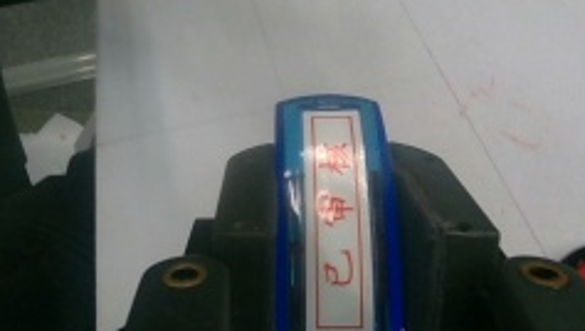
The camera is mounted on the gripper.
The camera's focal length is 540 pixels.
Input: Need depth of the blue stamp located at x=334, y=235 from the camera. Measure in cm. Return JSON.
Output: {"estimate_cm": 8.5}
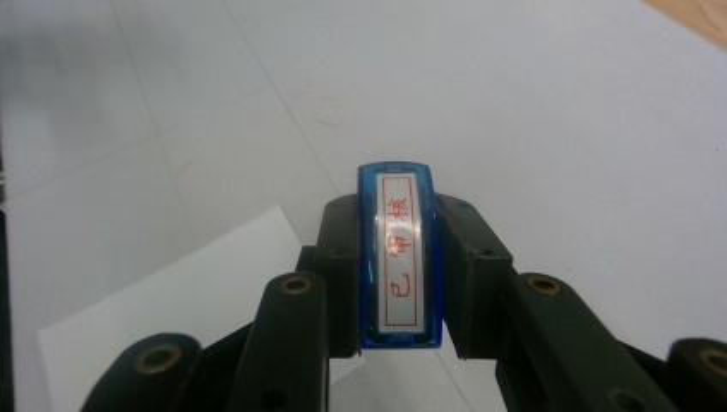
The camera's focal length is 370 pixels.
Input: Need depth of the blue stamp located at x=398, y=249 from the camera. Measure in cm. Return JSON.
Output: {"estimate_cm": 8.7}
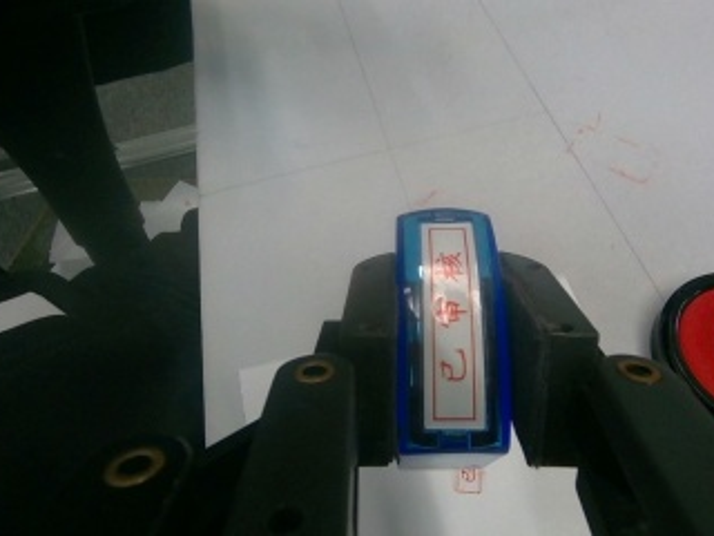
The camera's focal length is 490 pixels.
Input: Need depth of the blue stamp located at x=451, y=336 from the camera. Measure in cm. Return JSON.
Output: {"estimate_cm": 8.0}
